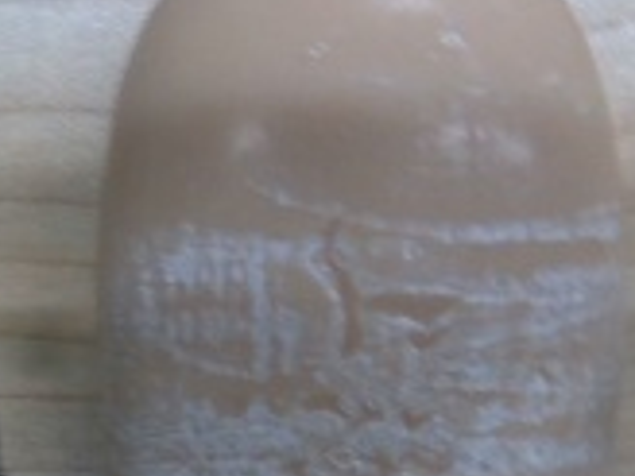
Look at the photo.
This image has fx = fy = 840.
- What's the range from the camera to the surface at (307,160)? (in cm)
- 7.9 cm
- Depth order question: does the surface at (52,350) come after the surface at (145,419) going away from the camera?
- yes
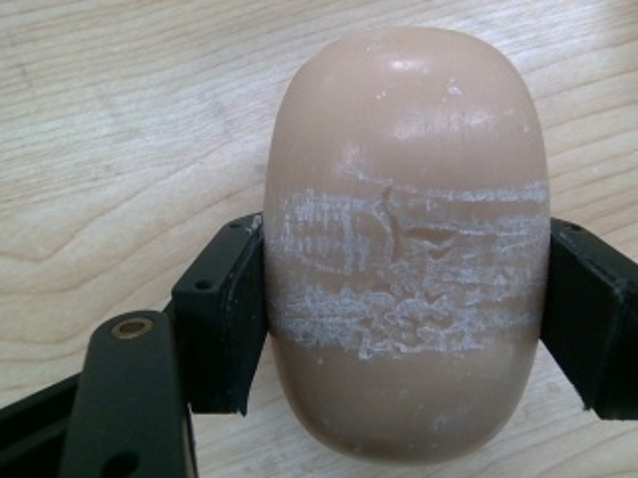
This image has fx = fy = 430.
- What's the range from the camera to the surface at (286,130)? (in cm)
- 7.6 cm
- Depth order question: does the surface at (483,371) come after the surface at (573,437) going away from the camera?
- no
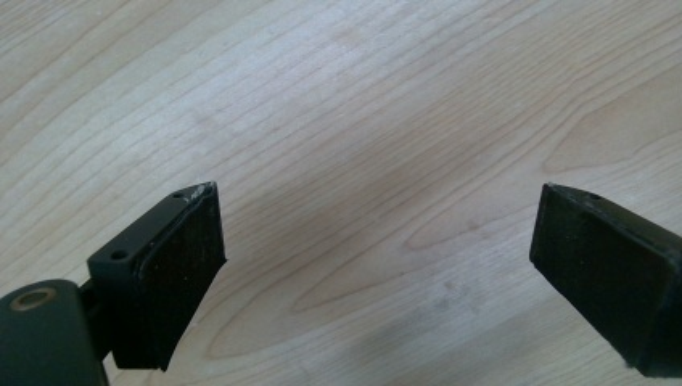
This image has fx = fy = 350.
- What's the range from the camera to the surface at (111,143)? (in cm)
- 12.7 cm
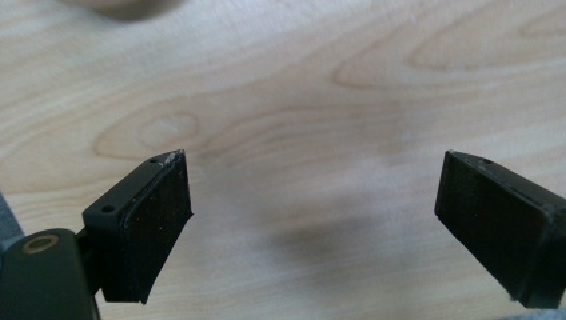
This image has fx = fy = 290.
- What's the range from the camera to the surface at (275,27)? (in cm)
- 10.3 cm
